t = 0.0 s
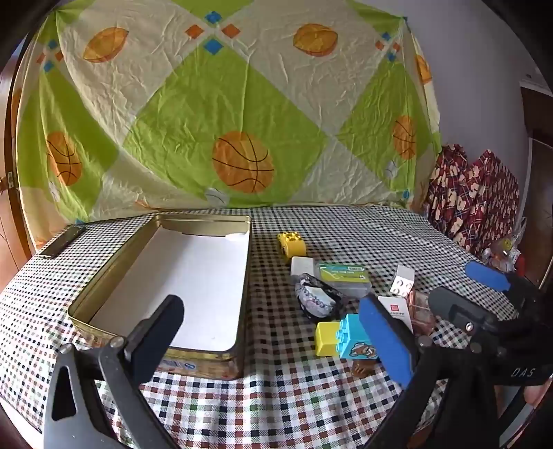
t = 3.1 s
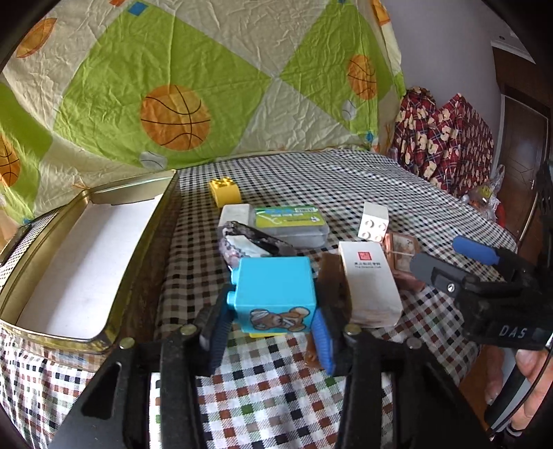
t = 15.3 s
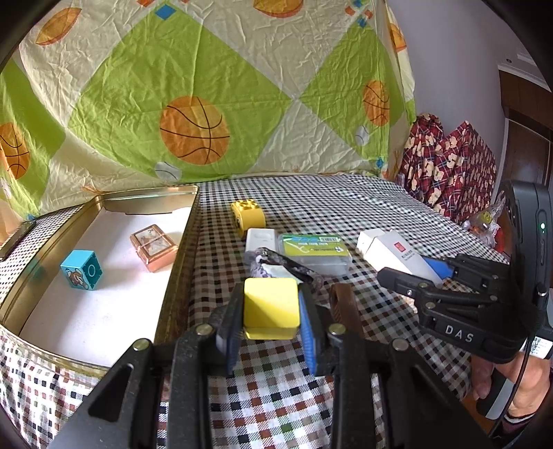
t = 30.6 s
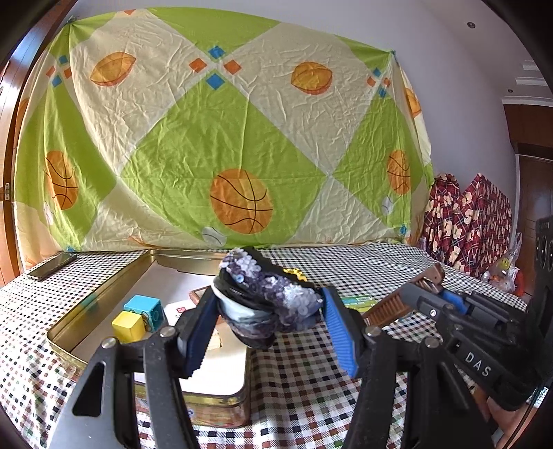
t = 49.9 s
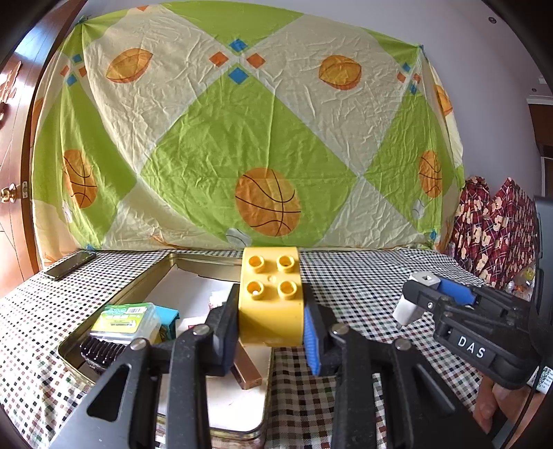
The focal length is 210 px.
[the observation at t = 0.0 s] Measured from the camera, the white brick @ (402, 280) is 27 cm away.
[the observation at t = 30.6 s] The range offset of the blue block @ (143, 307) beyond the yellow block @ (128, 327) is 3 cm.
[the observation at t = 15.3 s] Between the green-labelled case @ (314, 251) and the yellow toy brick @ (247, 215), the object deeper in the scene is the yellow toy brick.
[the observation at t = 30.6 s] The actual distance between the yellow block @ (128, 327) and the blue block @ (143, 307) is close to 3 cm.
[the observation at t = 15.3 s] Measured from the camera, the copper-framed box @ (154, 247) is 21 cm away.
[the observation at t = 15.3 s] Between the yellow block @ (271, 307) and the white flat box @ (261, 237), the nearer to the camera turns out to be the yellow block.
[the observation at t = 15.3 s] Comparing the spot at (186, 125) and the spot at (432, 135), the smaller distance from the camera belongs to the spot at (186, 125).
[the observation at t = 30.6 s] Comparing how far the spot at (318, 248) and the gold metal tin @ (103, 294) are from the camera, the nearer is the gold metal tin @ (103, 294).
